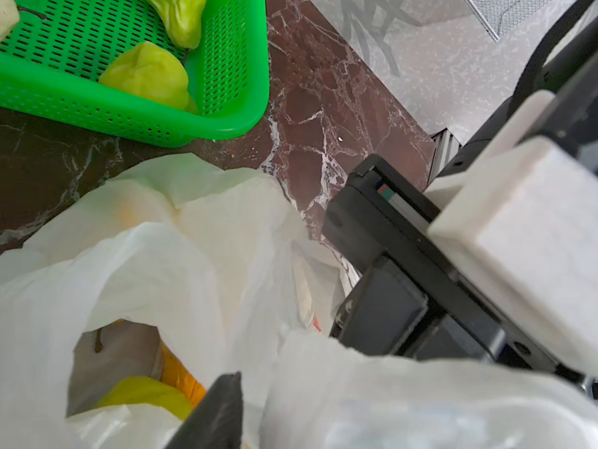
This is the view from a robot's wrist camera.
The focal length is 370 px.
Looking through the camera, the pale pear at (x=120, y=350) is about 0.280 meters away.
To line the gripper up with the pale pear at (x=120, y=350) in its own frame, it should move 0.160 meters left and 0.145 meters down.
